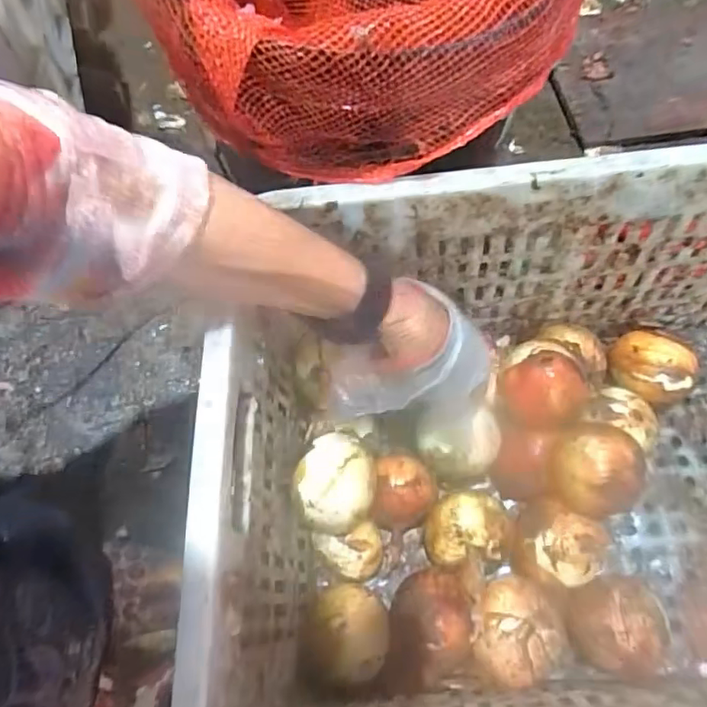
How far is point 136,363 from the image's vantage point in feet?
2.114

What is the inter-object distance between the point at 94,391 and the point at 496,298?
437 millimetres

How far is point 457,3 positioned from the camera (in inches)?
12.75

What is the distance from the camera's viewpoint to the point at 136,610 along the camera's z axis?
50.5 cm

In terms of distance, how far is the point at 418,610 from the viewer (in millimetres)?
476

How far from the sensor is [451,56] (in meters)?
0.330

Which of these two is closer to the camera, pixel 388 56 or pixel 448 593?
pixel 388 56

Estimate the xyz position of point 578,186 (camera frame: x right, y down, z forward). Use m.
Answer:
(0.158, -0.117, 0.394)

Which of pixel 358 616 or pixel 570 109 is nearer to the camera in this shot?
pixel 358 616

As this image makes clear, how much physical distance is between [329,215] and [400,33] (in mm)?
131

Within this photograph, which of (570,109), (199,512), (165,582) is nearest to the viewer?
(199,512)

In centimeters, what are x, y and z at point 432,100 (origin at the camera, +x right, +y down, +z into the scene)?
(4.8, -15.6, 34.6)

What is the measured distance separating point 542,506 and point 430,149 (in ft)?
1.056

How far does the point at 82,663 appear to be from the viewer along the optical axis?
22.5 cm

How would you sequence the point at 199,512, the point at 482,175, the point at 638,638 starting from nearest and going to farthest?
1. the point at 199,512
2. the point at 482,175
3. the point at 638,638

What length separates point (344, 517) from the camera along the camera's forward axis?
458 millimetres

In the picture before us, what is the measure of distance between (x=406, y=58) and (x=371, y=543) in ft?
1.253

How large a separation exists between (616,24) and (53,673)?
3.264 feet

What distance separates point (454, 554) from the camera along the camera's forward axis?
1.618 feet

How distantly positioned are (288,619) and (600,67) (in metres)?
0.827

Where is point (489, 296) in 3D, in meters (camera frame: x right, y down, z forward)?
(0.124, -0.052, 0.516)

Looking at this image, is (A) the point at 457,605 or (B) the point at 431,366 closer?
(B) the point at 431,366

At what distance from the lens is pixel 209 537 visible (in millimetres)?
332
